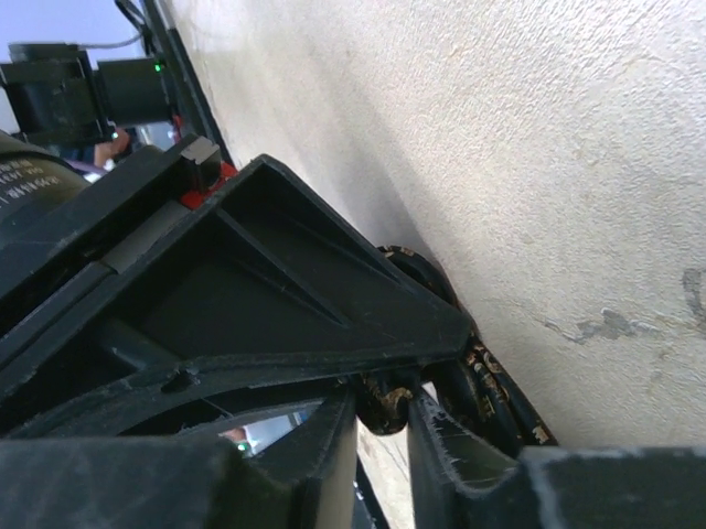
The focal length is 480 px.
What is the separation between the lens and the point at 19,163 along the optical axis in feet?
0.46

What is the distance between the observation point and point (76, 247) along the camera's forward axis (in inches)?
4.62

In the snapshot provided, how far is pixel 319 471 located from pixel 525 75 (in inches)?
3.50

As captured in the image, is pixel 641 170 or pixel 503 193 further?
pixel 503 193

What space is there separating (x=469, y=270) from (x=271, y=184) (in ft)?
0.20

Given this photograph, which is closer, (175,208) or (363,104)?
(175,208)

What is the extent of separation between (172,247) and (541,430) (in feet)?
0.35

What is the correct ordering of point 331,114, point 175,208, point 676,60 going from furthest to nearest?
point 331,114 → point 175,208 → point 676,60

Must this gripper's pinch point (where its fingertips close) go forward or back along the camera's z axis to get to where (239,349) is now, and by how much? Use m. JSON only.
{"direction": "back", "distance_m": 0.026}

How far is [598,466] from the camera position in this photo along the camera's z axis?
3.1 centimetres

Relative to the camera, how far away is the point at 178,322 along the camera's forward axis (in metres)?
0.12

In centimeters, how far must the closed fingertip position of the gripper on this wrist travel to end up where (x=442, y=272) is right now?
4.1

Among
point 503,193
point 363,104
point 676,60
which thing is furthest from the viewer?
point 363,104

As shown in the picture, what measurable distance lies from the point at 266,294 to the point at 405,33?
85 mm

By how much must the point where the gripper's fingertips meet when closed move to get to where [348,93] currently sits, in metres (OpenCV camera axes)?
(-0.011, -0.102, 0.035)

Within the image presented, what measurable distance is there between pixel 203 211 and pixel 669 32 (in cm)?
10.5

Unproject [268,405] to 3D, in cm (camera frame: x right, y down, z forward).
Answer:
(-2.3, 3.9, 13.4)

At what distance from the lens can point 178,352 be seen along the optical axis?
0.379 ft

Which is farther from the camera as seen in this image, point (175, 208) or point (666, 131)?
point (175, 208)

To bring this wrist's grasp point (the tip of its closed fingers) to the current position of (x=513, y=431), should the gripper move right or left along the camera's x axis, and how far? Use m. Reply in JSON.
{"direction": "right", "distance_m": 0.035}

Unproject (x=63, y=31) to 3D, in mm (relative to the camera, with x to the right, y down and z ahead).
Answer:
(-407, -329, 707)

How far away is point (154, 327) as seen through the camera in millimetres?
118

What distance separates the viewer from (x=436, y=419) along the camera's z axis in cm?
10.2

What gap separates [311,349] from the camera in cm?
12.3

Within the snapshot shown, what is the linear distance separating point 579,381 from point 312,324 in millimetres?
68

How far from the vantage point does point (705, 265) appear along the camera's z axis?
0.251ft

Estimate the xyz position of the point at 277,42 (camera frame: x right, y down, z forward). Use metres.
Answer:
(-0.036, -0.106, 0.233)
